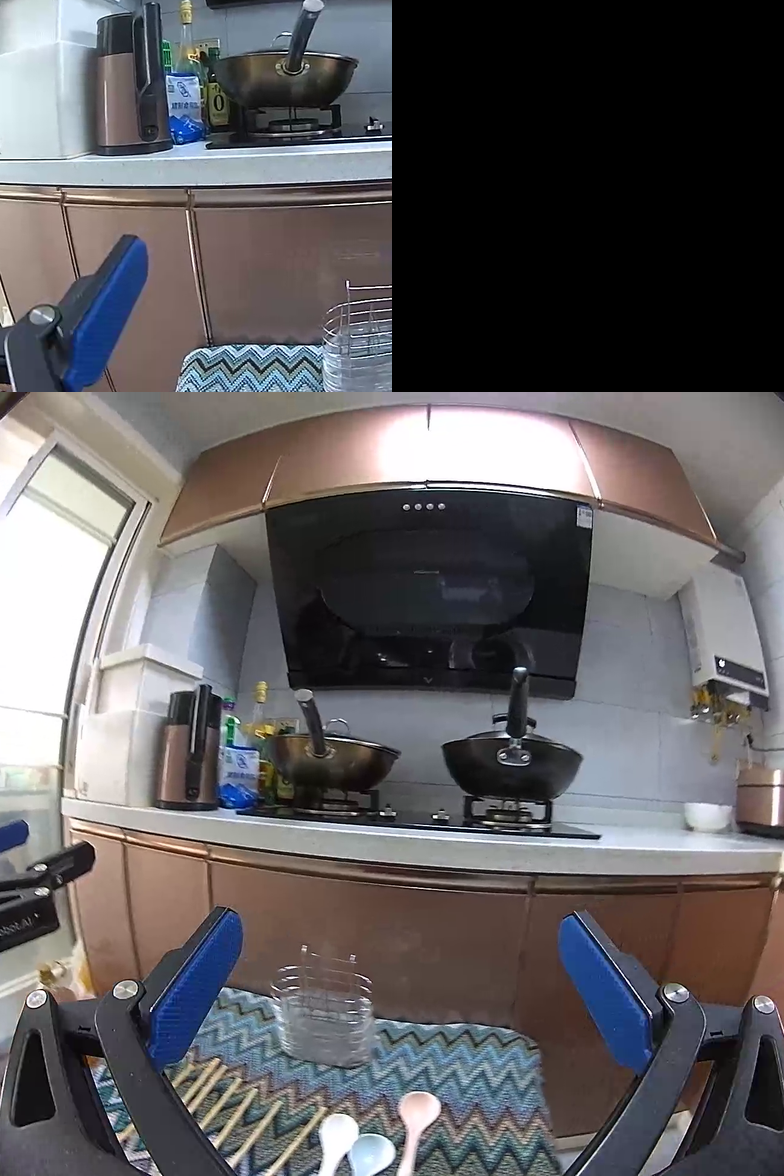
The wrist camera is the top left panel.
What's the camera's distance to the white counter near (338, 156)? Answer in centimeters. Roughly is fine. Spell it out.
fifty centimetres

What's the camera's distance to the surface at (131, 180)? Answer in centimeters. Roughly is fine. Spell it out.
sixty-two centimetres

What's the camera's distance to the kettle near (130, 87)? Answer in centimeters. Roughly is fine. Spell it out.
sixty-four centimetres

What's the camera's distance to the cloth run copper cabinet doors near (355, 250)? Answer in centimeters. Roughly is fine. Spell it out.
fifty-four centimetres

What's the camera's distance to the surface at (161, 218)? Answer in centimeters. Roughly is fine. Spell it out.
sixty-two centimetres

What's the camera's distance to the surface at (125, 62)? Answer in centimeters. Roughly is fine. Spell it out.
sixty-three centimetres

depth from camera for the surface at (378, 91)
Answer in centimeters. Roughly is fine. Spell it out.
ninety-seven centimetres

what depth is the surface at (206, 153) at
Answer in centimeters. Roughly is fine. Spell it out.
sixty-one centimetres

